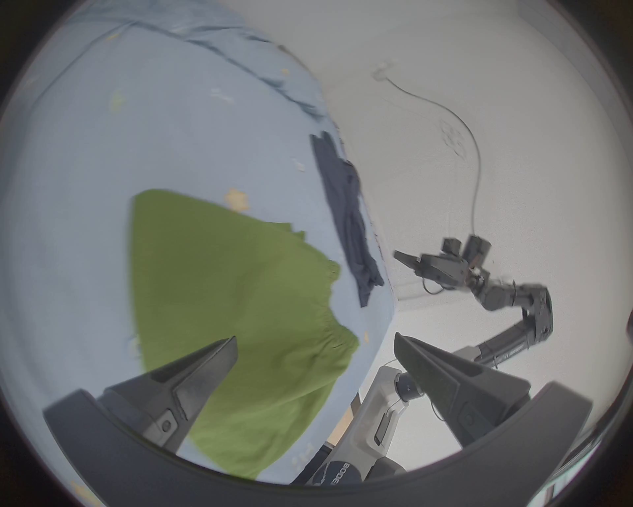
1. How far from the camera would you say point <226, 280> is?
Approx. 15.0 cm
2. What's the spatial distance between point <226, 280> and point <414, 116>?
Approx. 109.5 cm
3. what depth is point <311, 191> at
Approx. 40.8 cm
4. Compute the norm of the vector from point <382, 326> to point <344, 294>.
Approx. 29.0 cm
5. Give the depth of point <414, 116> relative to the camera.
Approx. 67.4 cm
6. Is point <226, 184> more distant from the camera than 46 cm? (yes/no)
No
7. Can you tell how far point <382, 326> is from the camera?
Approx. 56.1 cm
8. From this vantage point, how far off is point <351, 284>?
Approx. 44.2 cm
